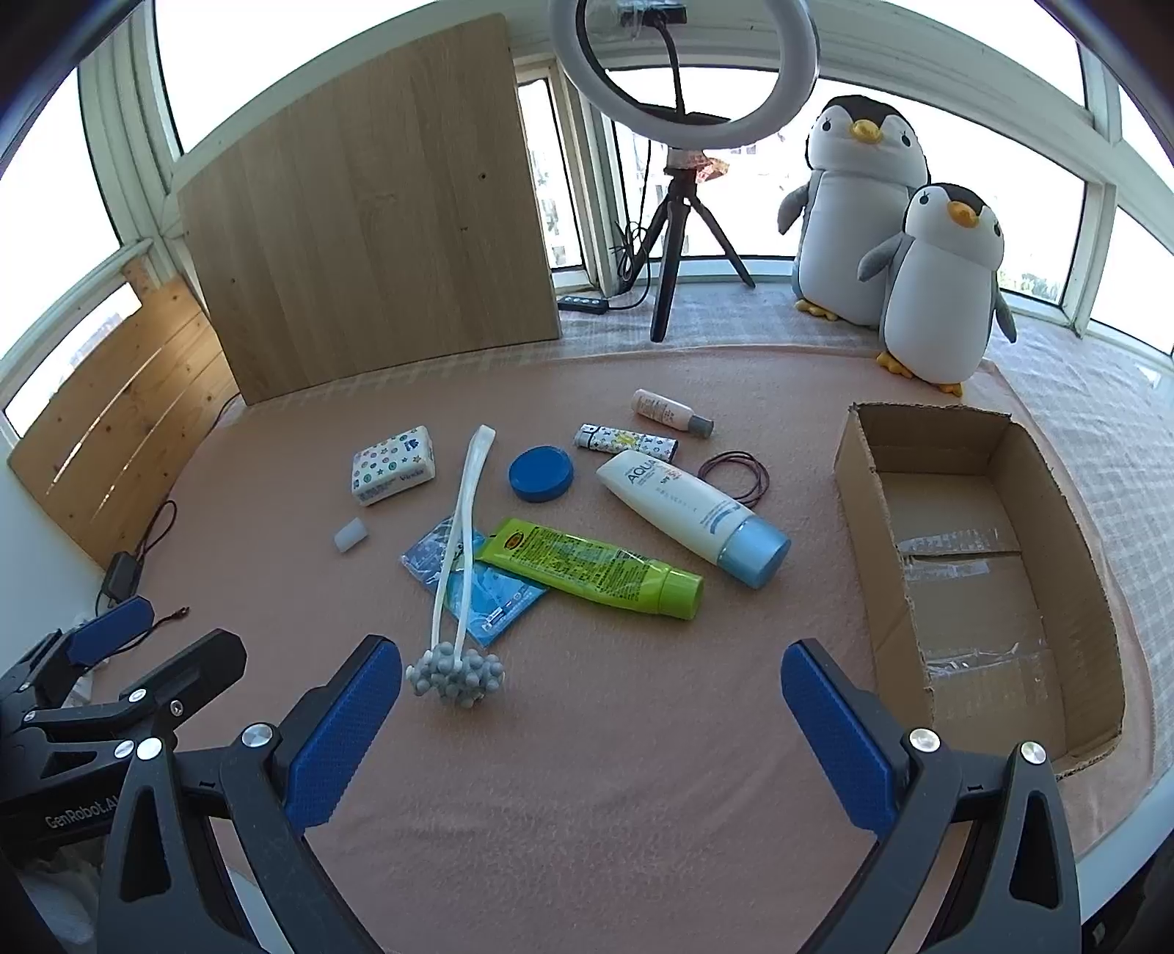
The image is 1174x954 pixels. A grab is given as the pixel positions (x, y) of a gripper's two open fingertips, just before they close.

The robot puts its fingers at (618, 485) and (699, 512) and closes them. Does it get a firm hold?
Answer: No

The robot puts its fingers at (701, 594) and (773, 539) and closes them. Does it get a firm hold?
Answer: No

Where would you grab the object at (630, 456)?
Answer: [[632, 541], [684, 465]]

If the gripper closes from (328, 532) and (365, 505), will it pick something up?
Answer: No

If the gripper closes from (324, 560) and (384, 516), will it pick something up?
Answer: Yes

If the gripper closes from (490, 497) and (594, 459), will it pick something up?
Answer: Yes

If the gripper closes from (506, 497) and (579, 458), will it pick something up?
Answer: Yes

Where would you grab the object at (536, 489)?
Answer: [[500, 492], [584, 462]]

